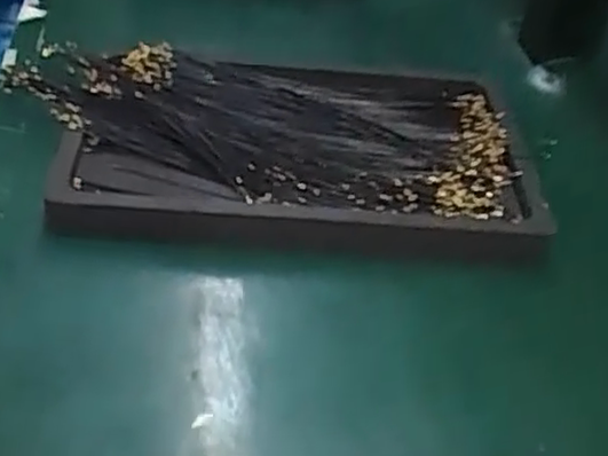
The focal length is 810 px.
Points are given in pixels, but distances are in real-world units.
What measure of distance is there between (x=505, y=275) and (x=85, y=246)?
0.665 ft

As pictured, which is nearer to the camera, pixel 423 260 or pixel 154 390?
pixel 154 390

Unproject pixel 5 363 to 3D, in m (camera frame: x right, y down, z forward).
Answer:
(-0.120, 0.055, 0.322)

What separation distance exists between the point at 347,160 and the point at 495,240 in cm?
8.9

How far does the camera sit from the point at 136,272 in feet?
1.249

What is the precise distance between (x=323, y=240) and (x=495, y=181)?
0.104m

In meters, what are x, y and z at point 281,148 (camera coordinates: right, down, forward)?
(-0.012, -0.043, 0.432)

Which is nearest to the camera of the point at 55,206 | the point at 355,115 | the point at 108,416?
the point at 108,416

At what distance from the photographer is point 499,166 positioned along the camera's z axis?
0.438 metres

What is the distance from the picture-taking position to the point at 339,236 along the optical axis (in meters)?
0.388

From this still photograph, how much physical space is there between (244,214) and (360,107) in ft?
0.399

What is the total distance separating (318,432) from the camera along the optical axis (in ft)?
1.046

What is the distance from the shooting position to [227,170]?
1.357ft

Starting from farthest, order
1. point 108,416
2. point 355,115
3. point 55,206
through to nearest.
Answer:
point 355,115
point 55,206
point 108,416

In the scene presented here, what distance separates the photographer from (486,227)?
0.399m

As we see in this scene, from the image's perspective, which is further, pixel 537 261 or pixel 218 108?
pixel 218 108

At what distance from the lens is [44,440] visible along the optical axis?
0.302m

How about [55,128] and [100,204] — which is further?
[55,128]

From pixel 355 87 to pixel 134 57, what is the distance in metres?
0.133

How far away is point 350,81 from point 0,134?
207mm

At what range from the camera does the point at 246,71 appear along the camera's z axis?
1.563 feet

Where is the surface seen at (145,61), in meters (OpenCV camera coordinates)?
(-0.093, -0.098, 0.474)

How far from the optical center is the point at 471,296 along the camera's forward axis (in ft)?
1.299
